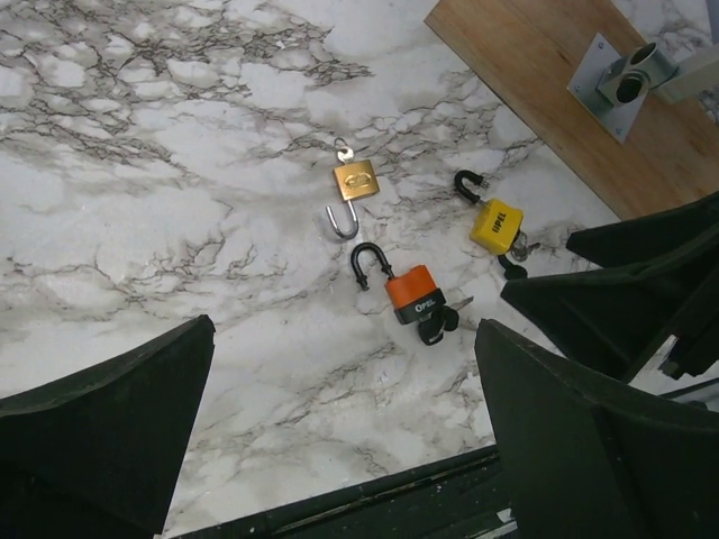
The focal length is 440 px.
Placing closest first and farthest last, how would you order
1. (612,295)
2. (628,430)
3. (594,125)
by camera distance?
(628,430)
(612,295)
(594,125)

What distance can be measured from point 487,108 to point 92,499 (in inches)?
19.15

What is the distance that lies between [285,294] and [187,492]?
171 millimetres

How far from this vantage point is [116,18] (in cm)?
34.7

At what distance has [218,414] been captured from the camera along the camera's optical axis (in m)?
0.348

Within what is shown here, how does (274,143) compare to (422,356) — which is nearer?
(274,143)

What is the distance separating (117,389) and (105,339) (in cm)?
27.3

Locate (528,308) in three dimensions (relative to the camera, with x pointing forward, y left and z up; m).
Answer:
(0.246, -0.093, -0.019)

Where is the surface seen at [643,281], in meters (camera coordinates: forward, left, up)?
(0.191, -0.123, -0.003)

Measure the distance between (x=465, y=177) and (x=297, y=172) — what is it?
0.175 m

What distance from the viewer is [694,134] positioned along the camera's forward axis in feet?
1.901

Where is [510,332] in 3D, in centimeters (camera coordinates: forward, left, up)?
(12.8, -4.3, -1.7)

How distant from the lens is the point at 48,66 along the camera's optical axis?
327 millimetres

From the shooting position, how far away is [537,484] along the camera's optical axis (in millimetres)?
100

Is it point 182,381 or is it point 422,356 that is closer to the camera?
point 182,381

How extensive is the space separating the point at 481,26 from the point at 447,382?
1.228ft

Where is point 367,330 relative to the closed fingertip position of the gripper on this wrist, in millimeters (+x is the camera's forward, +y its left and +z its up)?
(252, -11, -32)

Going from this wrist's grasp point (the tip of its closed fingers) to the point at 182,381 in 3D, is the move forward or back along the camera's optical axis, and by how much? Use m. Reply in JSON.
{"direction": "back", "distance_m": 0.024}

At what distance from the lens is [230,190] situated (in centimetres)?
36.8

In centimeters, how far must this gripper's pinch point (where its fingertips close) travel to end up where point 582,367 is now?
7.4

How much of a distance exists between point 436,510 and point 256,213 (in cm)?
31.7

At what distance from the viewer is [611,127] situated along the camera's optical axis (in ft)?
1.700

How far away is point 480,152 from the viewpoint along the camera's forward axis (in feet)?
1.525

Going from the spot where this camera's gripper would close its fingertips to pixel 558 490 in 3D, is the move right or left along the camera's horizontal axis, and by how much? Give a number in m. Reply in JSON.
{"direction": "right", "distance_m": 0.047}

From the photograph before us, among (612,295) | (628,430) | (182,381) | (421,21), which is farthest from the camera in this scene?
(421,21)

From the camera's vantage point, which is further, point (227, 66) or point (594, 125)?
point (594, 125)

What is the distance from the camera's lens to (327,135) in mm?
404
